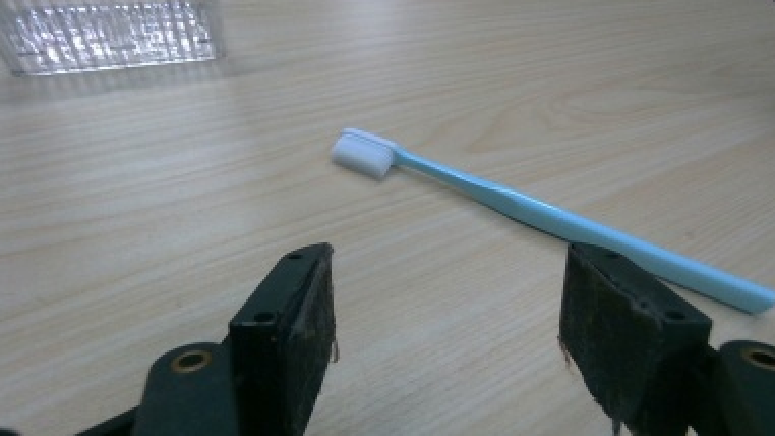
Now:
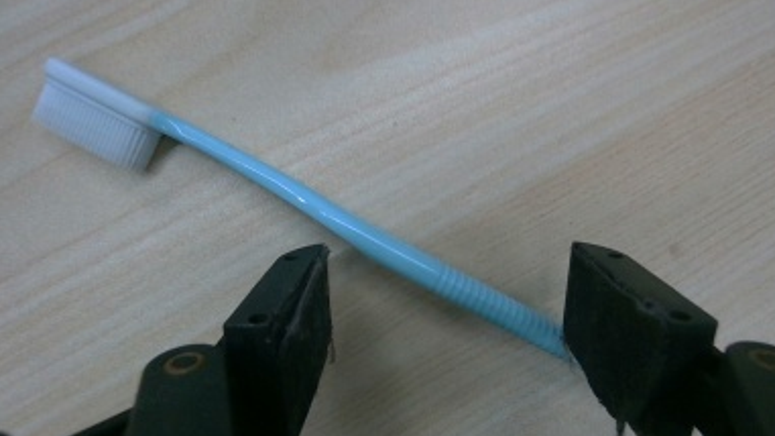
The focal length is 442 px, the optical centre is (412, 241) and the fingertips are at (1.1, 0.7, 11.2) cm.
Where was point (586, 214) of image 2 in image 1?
[627, 216]
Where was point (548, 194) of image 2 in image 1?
[601, 206]
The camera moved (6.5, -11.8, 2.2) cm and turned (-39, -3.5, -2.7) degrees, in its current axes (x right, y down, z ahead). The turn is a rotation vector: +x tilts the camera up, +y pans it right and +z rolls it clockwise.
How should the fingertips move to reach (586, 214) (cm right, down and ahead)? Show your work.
In image 1: (627, 216)
Lens distortion: small
Without the rotation = (627, 216) rotated by (39, 3.5, 2.7) degrees = (755, -152)
Disparity in y = -152 - 214 = -366 px
Pixels from centre = -152 - 241 = -393 px
Depth = (focal length * move down - pixels from centre * move ahead) / disparity = (442 * (-11.8) - (-393) * 2.2) / (-366) = (-5215.6 - (-864.6)) / (-366) = -4351 / (-366) = 11.9 cm
Right of the camera = (x - centre x) * depth / focal length = (586 - 412) * 11.9 / 442 = 4.7 cm
Down from the camera = (y - centre y) * depth / focal length = (214 - 241) * 11.9 / 442 = -0.7 cm
From the fingertips = (right, down, depth) - fingertips = (4.7, -0.7, 11.9) - (1.1, 0.7, 11.2) = (3.6, -1.4, 0.7) cm
Is that point where the fingertips would close? maybe
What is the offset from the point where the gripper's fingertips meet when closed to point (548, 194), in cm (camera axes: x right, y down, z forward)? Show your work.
In image 1: (601, 206)
Lens distortion: small
Without the rotation = (601, 206) rotated by (39, 3.5, 2.7) degrees = (724, -172)
Disparity in y = -172 - 194 = -366 px
Pixels from centre = -172 - 241 = -413 px
Depth = (focal length * move down - pixels from centre * move ahead) / disparity = (442 * (-11.8) - (-413) * 2.2) / (-366) = (-5215.6 - (-908.6)) / (-366) = -4307 / (-366) = 11.8 cm
Right of the camera = (x - centre x) * depth / focal length = (548 - 412) * 11.8 / 442 = 3.6 cm
Down from the camera = (y - centre y) * depth / focal length = (194 - 241) * 11.8 / 442 = -1.3 cm
From the fingertips = (right, down, depth) - fingertips = (3.6, -1.3, 11.8) - (1.1, 0.7, 11.2) = (2.5, -2.0, 0.6) cm
Is that point where the fingertips would close? maybe
